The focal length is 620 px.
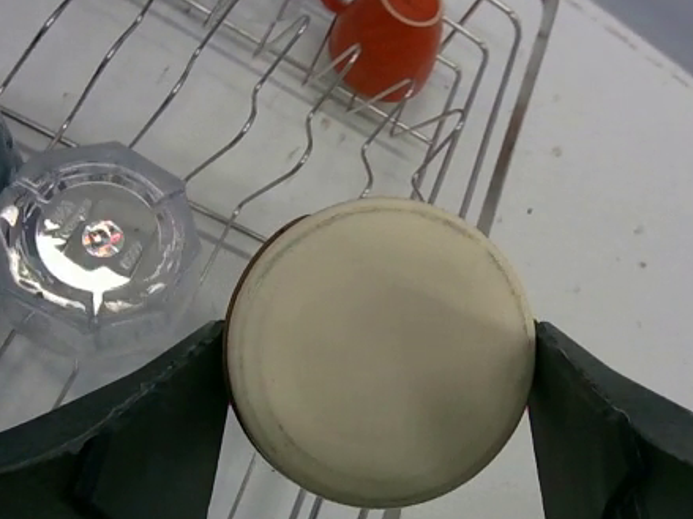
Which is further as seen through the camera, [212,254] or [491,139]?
[491,139]

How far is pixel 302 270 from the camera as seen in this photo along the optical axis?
0.12m

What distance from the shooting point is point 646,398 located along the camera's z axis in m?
0.09

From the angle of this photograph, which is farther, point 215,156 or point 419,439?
point 215,156

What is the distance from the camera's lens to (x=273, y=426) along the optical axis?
0.12 metres

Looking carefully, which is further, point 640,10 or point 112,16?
point 640,10

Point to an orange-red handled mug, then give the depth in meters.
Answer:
(389, 24), 0.330 meters

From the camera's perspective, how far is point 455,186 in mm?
412

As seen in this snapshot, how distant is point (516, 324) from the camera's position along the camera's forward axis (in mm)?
126

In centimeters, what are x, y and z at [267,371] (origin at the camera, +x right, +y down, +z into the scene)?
(-1.5, 2.2, 12.4)

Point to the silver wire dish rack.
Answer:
(515,90)

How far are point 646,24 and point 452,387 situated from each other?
1.758 feet

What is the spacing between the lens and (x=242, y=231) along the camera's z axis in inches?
13.89

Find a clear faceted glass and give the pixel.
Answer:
[93, 240]

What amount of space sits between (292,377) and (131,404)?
32mm

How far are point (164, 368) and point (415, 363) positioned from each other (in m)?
0.05

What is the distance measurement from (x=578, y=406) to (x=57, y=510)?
7.7cm

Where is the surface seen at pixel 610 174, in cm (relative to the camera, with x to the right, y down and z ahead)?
(20.6, -6.7, 46.3)

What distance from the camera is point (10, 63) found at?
0.34 metres

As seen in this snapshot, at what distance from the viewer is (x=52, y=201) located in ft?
0.71
